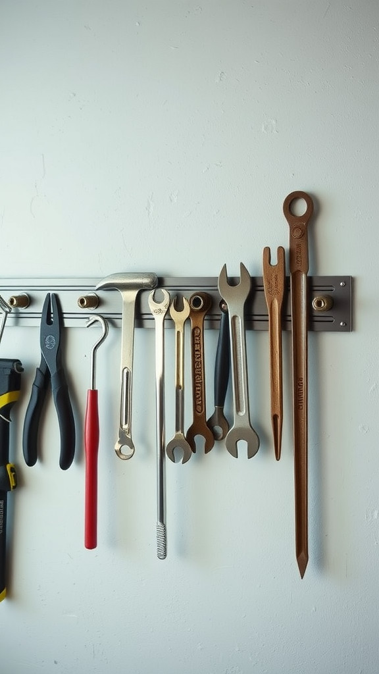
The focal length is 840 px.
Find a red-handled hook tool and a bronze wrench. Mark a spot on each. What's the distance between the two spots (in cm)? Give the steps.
Red-handled hook tool: at (92, 446), depth ≈ 95.5 cm
Bronze wrench: at (299, 364), depth ≈ 89.7 cm
Difference across the image ≈ 24.6 cm
Depth difference = 95.5 − 89.7 = 5.8 cm
Total distance = √(difference across the image² + depth difference²) = √(24.6² + 5.8²) = 25.3 cm
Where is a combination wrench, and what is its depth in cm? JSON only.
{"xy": [160, 422], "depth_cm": 93.0}
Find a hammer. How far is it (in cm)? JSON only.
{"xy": [127, 346], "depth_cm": 94.6}
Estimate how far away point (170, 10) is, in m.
0.95
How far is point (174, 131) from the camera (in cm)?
95.2
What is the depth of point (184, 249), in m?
0.95
